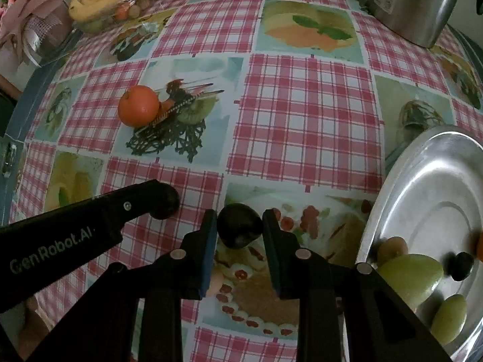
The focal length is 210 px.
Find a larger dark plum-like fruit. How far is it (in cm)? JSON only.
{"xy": [238, 229], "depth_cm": 11.5}
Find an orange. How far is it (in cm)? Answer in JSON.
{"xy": [138, 105], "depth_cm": 15.5}
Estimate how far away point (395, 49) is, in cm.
16.2
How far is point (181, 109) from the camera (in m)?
0.18
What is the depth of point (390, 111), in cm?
14.4
